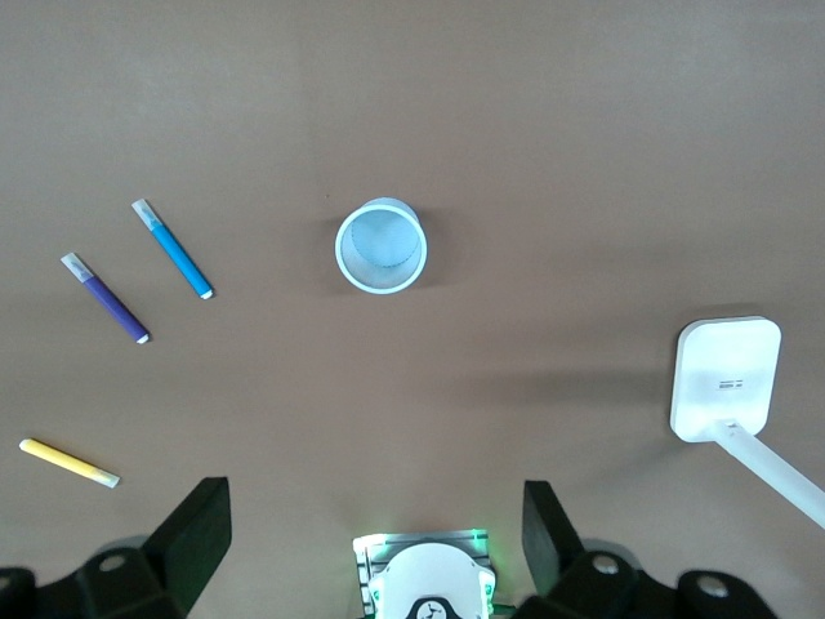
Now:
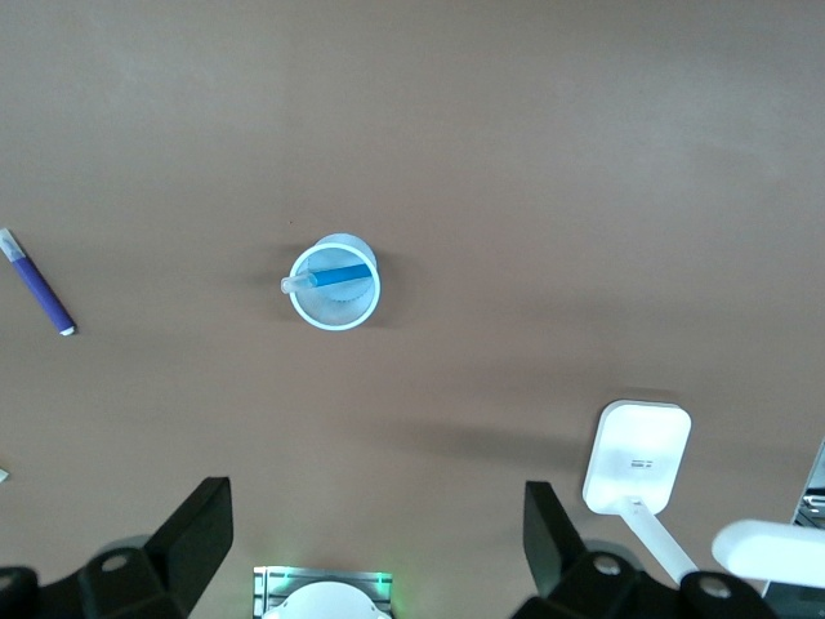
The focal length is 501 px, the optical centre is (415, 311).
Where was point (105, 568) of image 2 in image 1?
on the gripper
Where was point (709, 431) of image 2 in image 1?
[803, 338]
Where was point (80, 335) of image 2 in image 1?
[154, 341]
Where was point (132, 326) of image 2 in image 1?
[198, 325]
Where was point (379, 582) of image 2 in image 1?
[475, 538]
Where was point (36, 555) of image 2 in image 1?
hidden
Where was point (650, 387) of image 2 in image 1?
[728, 302]
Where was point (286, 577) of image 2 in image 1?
[385, 543]
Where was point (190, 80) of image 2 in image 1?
[206, 74]
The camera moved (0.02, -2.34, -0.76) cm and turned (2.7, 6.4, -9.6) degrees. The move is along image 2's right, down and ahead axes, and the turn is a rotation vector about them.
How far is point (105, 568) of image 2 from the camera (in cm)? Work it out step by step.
Same point in image 1: it moves with the camera, so can't triangulate
Depth: about 10.2 cm
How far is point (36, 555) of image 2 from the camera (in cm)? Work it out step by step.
Same point in image 1: hidden, so can't triangulate
Depth: about 67.6 cm
